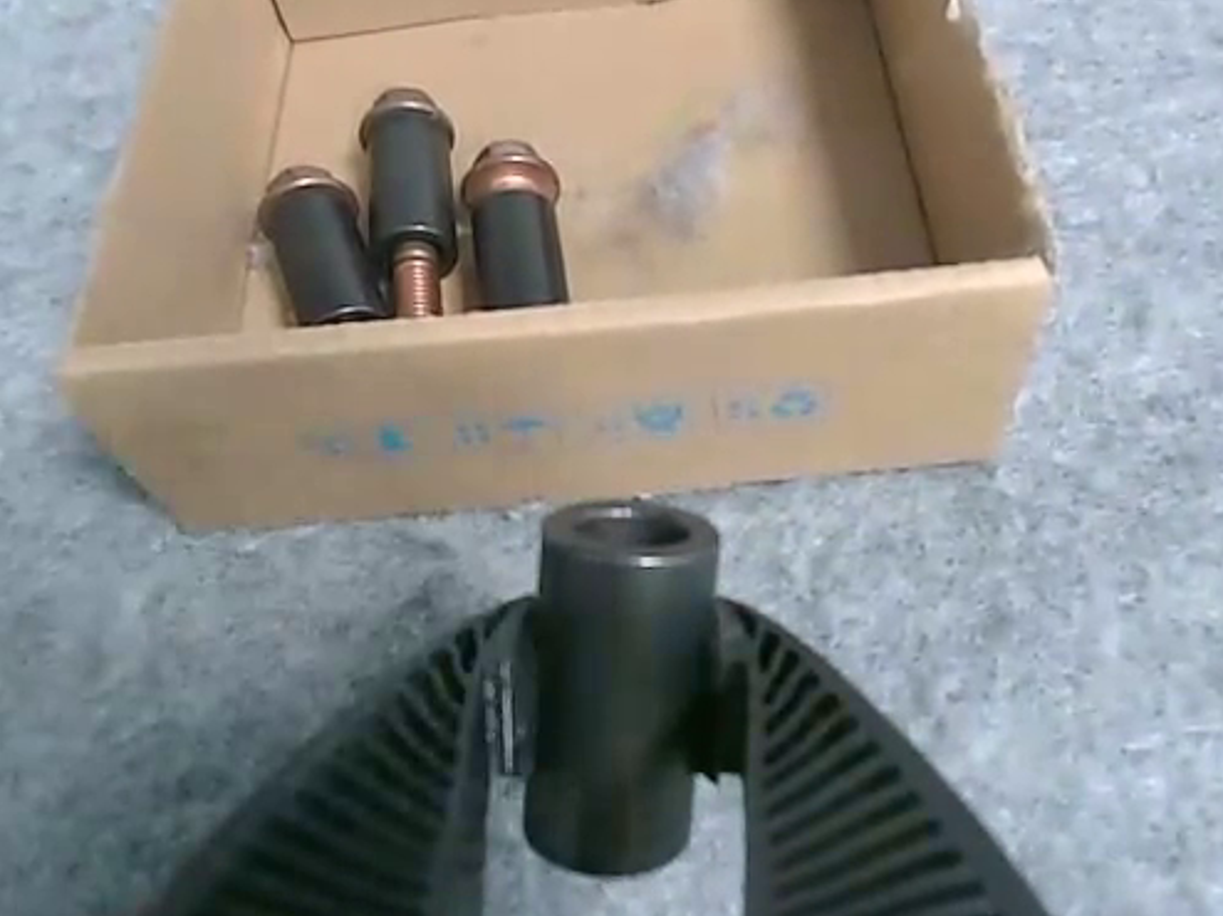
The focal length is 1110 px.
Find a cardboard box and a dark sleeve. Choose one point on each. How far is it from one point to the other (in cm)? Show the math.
Cardboard box: at (605, 414), depth: about 18.2 cm
Dark sleeve: at (622, 694), depth: about 11.8 cm
Gap in the image plane: about 3.0 cm
Depth gap = 18.2 - 11.8 = 6.4 cm
Distance = sqrt(gap in the image plane^2 + depth gap^2) = sqrt(3.0^2 + 6.4^2) = 7.1 cm
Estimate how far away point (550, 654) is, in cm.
12.0
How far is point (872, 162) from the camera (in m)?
0.249
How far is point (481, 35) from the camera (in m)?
0.283
